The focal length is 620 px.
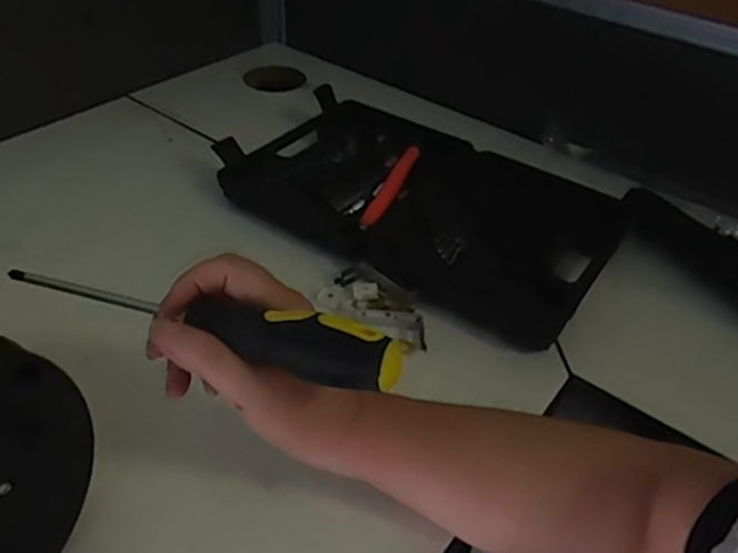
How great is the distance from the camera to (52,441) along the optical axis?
30.9cm

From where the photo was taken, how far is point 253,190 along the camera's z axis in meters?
0.575

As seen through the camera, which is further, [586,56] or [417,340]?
[586,56]

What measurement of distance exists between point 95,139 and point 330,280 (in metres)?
0.290

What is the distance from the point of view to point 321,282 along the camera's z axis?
1.674ft

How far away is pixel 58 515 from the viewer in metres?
0.320

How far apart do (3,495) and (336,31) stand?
0.642 m

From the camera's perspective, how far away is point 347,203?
0.566m

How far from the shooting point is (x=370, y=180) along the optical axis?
59.2 centimetres

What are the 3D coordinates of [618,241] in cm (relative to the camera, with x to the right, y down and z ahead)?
(21.6, -3.0, 54.1)

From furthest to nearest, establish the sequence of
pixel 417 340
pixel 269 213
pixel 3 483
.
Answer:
pixel 269 213 > pixel 417 340 > pixel 3 483

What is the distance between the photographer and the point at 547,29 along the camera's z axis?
64.5 centimetres

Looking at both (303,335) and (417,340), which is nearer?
(303,335)

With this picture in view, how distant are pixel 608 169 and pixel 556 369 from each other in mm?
298

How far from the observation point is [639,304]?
528 mm

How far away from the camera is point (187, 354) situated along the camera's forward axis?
10.97 inches

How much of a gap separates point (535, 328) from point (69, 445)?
1.055 ft

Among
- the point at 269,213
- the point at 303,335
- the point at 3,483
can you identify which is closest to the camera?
the point at 303,335

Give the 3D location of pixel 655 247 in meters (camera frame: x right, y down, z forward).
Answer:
(0.245, -0.025, 0.534)

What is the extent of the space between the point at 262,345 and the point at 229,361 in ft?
0.066

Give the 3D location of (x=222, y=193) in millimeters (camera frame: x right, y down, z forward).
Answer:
(-136, -77, 580)

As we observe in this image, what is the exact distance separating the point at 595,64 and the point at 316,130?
310mm
